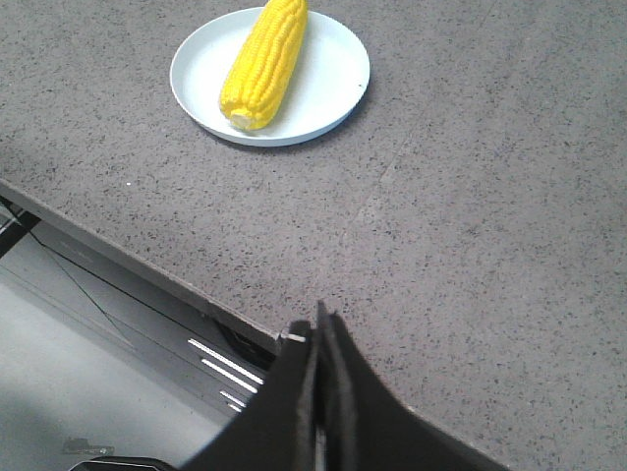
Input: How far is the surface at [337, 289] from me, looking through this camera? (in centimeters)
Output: ~35.0 cm
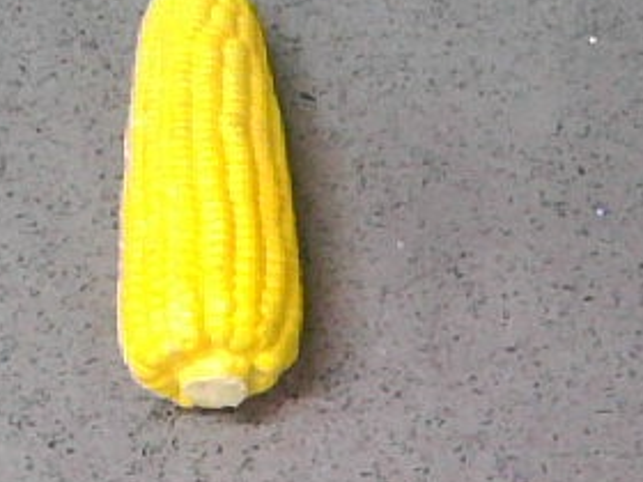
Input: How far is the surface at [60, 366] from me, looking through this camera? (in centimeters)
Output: ~34.1 cm
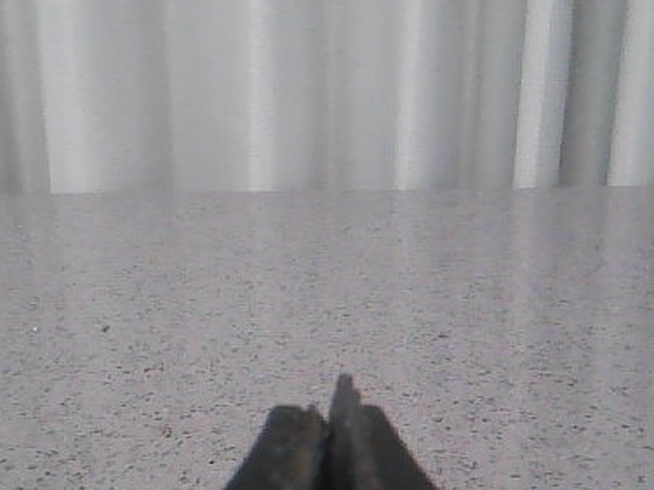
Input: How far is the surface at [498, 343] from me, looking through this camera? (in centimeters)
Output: ~42.8 cm
